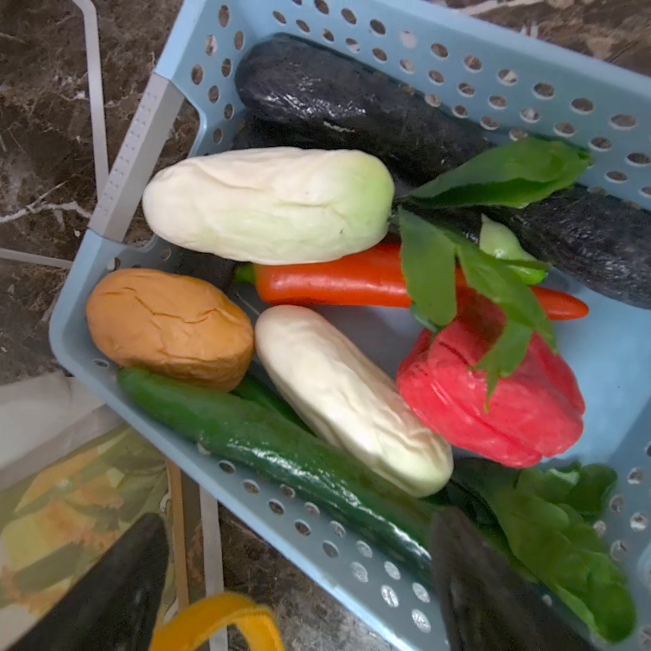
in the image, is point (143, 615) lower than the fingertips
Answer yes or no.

yes

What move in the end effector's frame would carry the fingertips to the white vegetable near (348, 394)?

right: 2.6 centimetres, down: 2.4 centimetres and forward: 8.6 centimetres

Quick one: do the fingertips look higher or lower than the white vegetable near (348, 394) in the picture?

lower

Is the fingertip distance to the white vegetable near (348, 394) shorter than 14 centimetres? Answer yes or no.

yes

